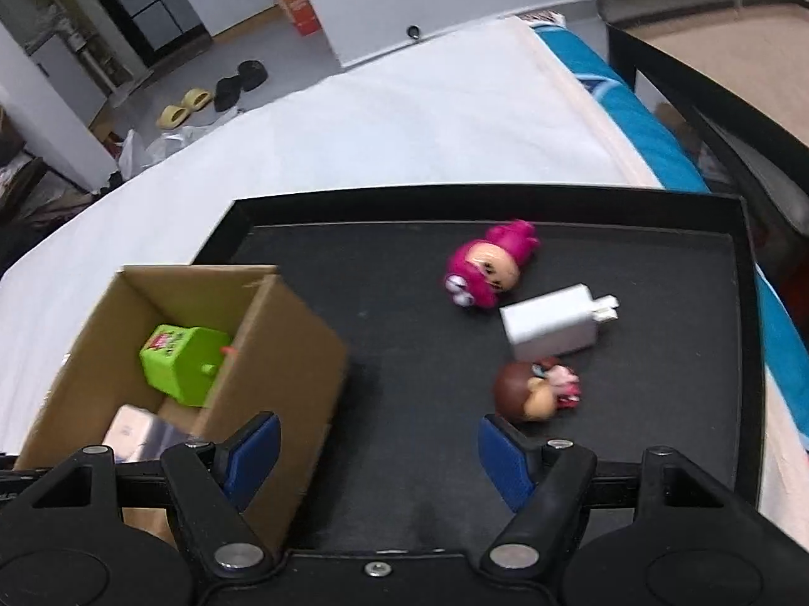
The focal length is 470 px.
- How far into the scene is the black tray @ (673, 374), counting from the camera?
- approximately 21.8 cm
- I'd like to know the width of the pink figurine @ (484, 266).
- approximately 3.6 cm
- How far from the green cube toy @ (181, 360) is the pink figurine @ (484, 266)?
- approximately 19.7 cm
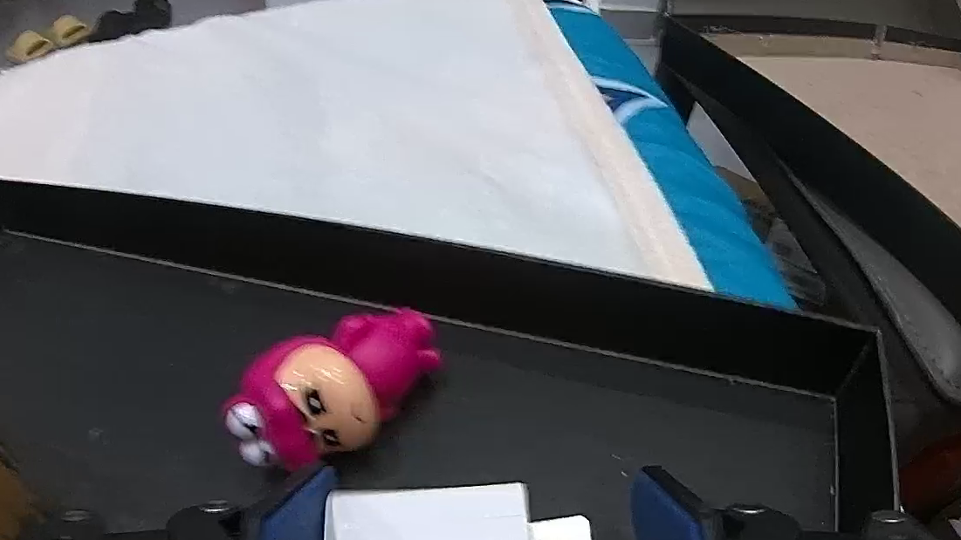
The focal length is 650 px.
- How far into the scene is the pink figurine @ (313, 398), counting from the camera?
- approximately 17.2 cm
- How far from the black tray @ (95, 327) is the pink figurine @ (313, 398)?
- approximately 13.1 cm
